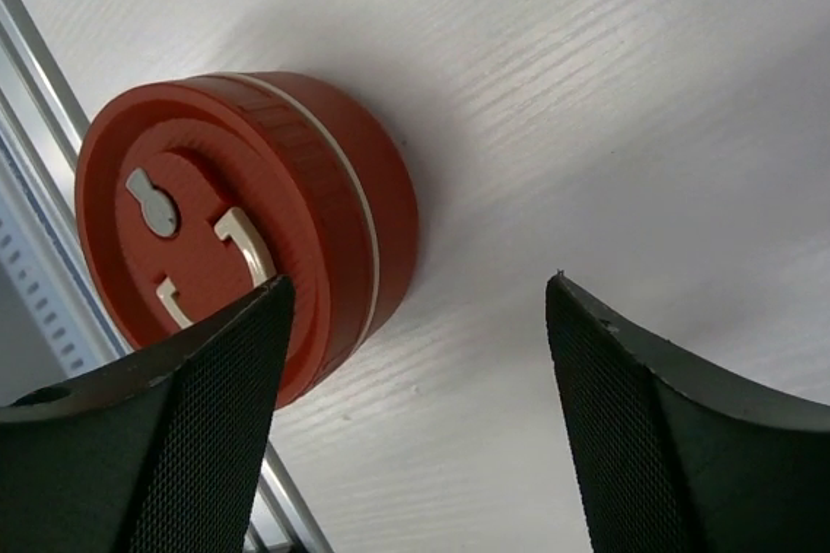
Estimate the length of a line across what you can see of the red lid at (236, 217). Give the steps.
Real size ≈ 12.2 cm
Endpoints: (80, 154), (406, 286)
Size in the image = √((406 − 80)² + (286 − 154)²) = 352 px
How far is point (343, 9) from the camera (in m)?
0.21
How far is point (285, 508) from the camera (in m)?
0.30
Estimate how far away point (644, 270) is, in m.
0.19
